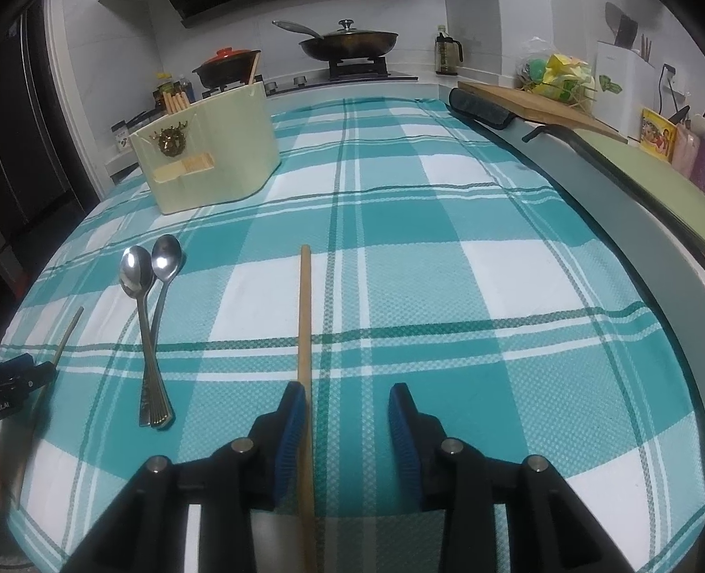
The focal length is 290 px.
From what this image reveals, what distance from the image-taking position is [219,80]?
2.410ft

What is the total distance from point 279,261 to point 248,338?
0.07 meters

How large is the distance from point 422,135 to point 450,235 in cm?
27.3

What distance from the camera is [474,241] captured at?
21.1 cm

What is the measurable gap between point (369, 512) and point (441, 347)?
9.2 centimetres

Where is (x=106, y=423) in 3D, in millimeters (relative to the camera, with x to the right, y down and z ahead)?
(-164, 87, 126)

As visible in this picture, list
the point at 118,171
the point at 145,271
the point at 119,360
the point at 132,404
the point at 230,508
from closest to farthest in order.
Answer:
the point at 230,508
the point at 132,404
the point at 119,360
the point at 145,271
the point at 118,171

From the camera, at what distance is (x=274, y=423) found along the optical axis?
0.272 ft

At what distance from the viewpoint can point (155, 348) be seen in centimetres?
16.9

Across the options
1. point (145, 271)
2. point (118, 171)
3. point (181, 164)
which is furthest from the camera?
point (118, 171)

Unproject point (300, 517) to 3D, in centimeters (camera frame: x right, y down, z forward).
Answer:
(-2.2, 9.8, 9.5)

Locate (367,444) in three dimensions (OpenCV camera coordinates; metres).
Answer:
(0.007, 0.071, 0.118)

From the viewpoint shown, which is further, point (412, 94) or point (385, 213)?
point (412, 94)

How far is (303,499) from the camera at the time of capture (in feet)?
0.33

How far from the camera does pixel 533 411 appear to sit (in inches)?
4.54

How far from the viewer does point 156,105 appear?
0.85 meters

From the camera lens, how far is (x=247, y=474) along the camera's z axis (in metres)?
0.06

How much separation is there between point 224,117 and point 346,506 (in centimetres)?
32.9

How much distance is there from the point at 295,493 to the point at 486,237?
216 mm

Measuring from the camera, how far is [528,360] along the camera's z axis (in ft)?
0.45

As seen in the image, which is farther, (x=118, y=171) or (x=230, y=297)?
(x=118, y=171)

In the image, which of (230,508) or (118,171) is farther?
(118,171)

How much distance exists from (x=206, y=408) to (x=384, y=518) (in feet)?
0.36
